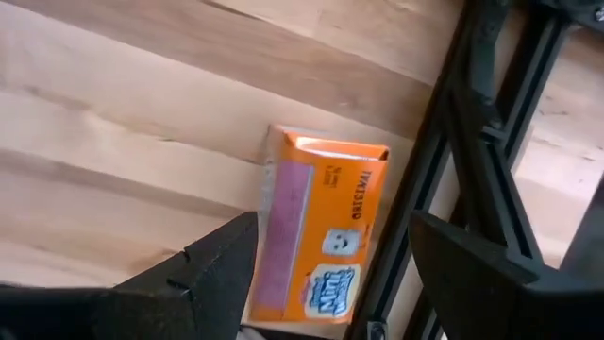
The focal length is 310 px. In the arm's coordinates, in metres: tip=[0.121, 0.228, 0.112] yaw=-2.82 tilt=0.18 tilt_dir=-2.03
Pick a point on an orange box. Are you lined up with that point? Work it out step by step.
Orange box: pixel (330, 171)
Spot straight below the gripper: (336, 220)
Gap right in the image: about -0.002 m
Gap up in the image: about 0.017 m
Image right, in the arm's axes = (cos(yaw), sin(yaw)) = (cos(-2.82), sin(-2.82)) = (-0.949, -0.316)
Image up, in the arm's axes = (-sin(yaw), cos(yaw)) = (0.316, -0.949)
Move = gap right * image right + gap up * image up = -0.002 * (-0.949, -0.316) + 0.017 * (0.316, -0.949) = (0.007, -0.016) m
Goal = tip + move = (0.121, 0.228) + (0.007, -0.016) = (0.128, 0.212) m
Length of the move = sqrt(0.007^2 + (-0.016)^2) = 0.017 m
Lined up (within 0.02 m)? 0.017 < 0.02, so yes
